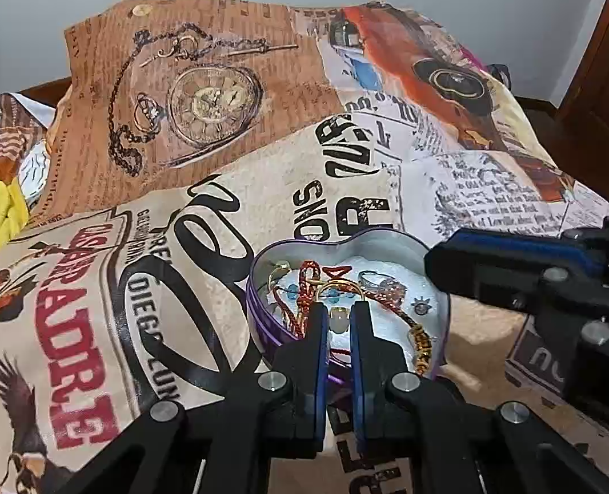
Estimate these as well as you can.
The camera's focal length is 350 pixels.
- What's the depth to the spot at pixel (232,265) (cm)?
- 22.6 centimeters
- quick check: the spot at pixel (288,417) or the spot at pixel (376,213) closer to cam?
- the spot at pixel (288,417)
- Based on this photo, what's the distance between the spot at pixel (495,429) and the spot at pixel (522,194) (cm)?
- 26.2 centimeters
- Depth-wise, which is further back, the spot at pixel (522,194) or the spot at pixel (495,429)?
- the spot at pixel (522,194)
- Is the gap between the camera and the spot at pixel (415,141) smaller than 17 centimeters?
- no
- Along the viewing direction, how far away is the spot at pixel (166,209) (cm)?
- 31.3 centimeters
